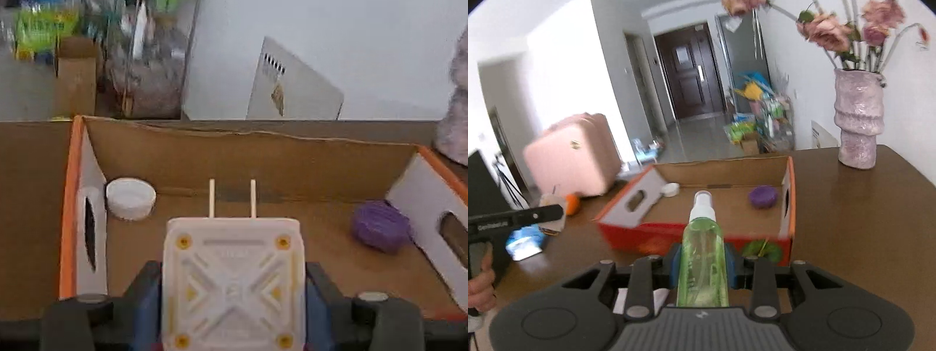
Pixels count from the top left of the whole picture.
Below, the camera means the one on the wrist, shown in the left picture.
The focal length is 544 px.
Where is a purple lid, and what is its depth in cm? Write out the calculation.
Position in the image: (378, 226)
Opposite edges: (354, 212), (411, 243)
Span in pixels = √((411 - 354)² + (243 - 212)²) = 65 px
Physical span ≈ 5.9 cm
Depth = focal length × physical span / span in pixels = 544 × 5.9 / 65 = 49.4 cm
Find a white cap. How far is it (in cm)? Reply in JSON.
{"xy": [130, 200], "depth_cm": 43.8}
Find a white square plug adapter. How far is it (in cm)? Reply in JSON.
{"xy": [231, 290], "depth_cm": 13.2}
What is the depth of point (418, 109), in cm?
110.1
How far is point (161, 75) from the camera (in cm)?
219.8
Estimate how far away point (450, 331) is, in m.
0.096
